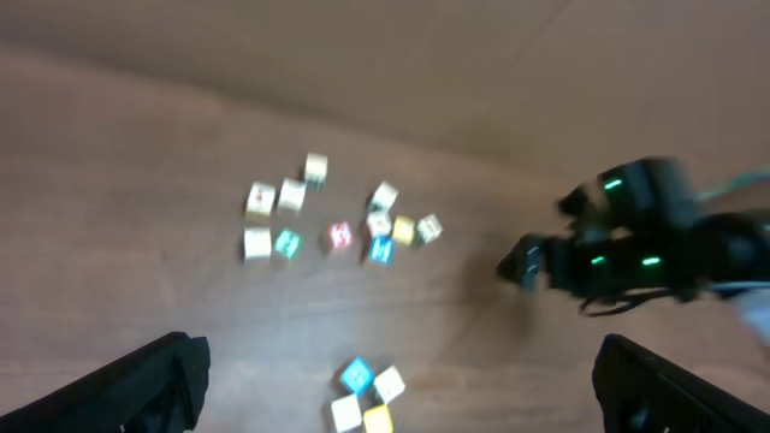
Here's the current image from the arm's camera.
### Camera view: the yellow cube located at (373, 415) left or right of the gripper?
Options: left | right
left

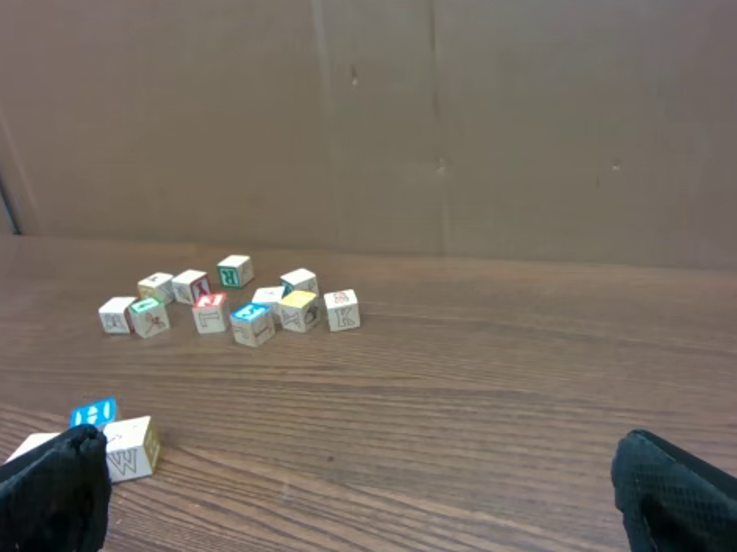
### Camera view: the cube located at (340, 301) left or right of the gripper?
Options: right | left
left

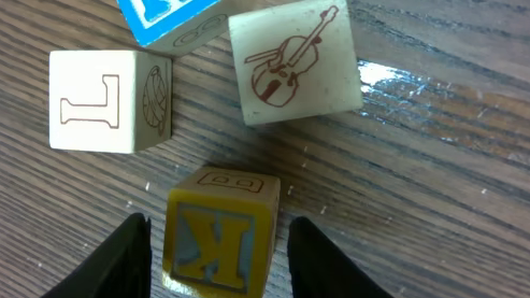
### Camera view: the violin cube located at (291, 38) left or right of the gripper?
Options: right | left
right

